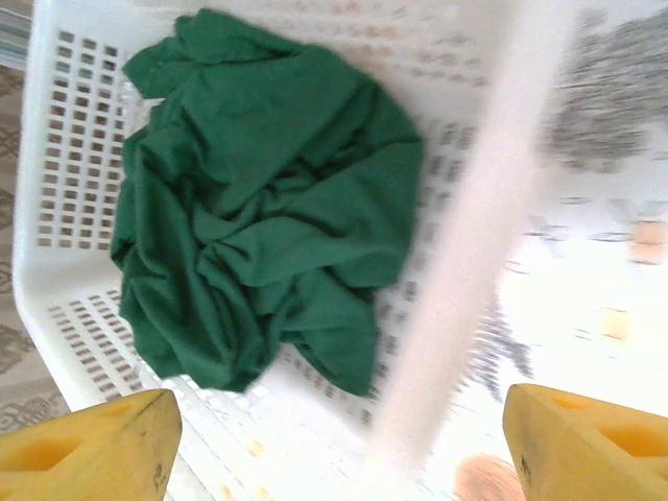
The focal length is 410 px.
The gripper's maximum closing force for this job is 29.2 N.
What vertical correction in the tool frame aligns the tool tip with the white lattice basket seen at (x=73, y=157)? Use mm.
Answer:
4 millimeters up
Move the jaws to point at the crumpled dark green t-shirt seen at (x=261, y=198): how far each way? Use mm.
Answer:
43 millimeters to the left, 1 millimeter up
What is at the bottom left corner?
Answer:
It is a yellow-orange gripper finger.
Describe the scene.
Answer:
A crumpled piece of green cloth lies in a white plastic basket with perforated sides. Two yellow-orange gripper fingers show at the lower corners, and a blurry, brightly lit white area with grey and orange marks is on the right.
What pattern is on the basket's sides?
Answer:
The sides have rows of small holes in a grid.
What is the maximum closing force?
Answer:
The maximum closing force is 29.2 N.
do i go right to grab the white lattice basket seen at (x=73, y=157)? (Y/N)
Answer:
N
